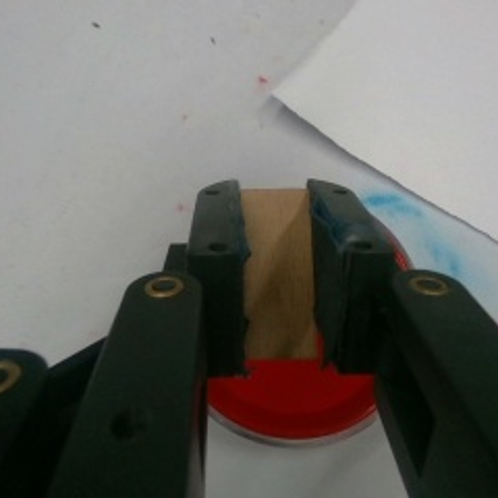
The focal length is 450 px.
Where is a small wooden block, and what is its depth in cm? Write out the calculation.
Location: (277, 272)
Opposite edges: (275, 191), (282, 357)
Span in pixels = √((282 − 275)² + (357 − 191)²) = 166 px
True span ≈ 3.7 cm
Distance = focal length × true span ÷ span in pixels = 450 × 3.7 ÷ 166 = 10.0 cm
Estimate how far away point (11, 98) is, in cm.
18.0
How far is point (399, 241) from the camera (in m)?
0.154
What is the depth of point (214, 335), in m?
0.083
